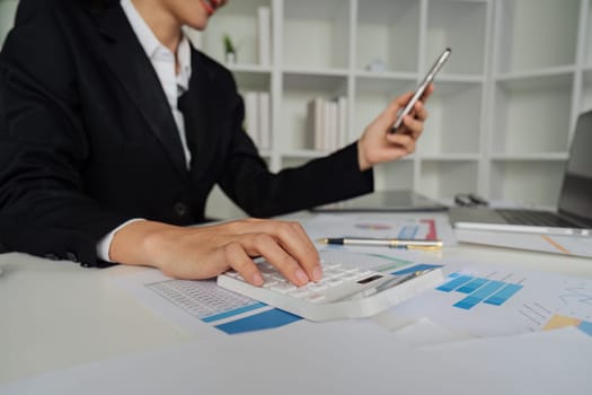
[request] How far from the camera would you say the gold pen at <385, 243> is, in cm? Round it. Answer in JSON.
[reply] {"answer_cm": 51}
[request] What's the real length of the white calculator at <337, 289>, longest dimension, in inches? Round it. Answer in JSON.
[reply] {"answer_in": 7}
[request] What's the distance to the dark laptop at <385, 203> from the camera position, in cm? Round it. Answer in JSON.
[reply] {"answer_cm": 85}
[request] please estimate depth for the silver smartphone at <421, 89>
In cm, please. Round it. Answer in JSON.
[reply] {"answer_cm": 60}
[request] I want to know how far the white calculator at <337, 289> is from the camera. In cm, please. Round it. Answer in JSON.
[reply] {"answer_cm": 35}
